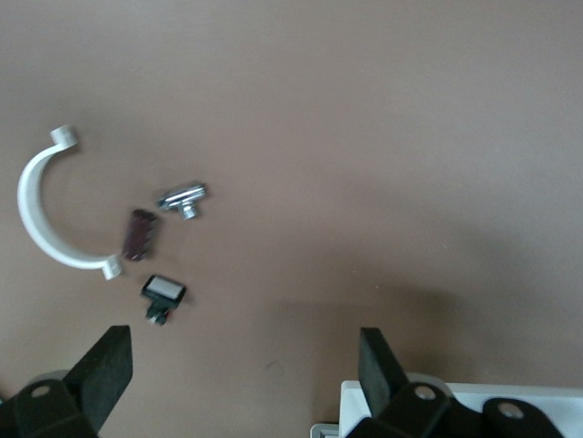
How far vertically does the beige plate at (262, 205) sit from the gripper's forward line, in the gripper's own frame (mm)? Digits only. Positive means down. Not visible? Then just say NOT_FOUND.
NOT_FOUND

